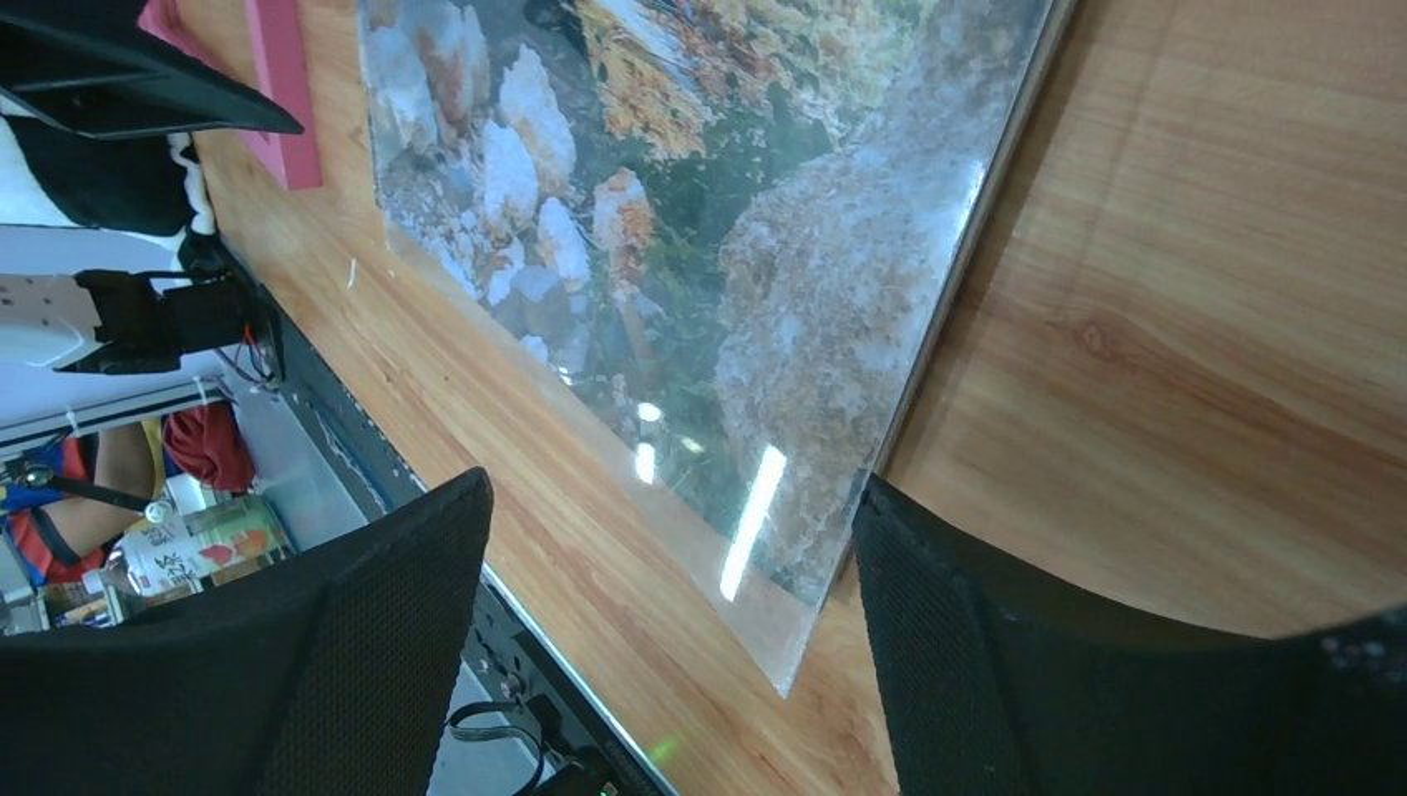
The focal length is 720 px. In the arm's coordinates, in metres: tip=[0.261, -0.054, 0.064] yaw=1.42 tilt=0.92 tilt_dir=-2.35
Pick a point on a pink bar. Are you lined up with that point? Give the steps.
Pink bar: at (286, 153)
Going straight down, the gripper lands at: (802, 428)
Offset right in the image ≈ -0.372 m
Offset up in the image ≈ 0.052 m
Image right, in the arm's axes = (cos(yaw), sin(yaw)) = (cos(1.42), sin(1.42)) = (0.150, 0.989)
Image up, in the arm's axes = (-sin(yaw), cos(yaw)) = (-0.989, 0.150)
Move = offset right · image right + offset up · image up = -0.372 · (0.150, 0.989) + 0.052 · (-0.989, 0.150) = (-0.107, -0.360) m
New position = tip + move = (0.261, -0.054) + (-0.107, -0.360) = (0.154, -0.414) m
Length of the move = √((-0.107)² + (-0.360)²) = 0.376 m
Lined up (within 0.02 m)? 0.376 ≥ 0.02, so no
